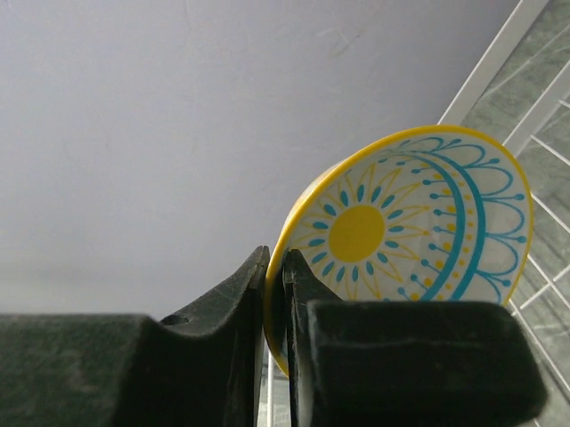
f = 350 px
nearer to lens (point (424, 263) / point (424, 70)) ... Point (424, 263)
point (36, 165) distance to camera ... 43.3cm
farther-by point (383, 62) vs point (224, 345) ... 31.7cm
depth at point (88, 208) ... 48.0cm
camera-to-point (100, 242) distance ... 52.4cm
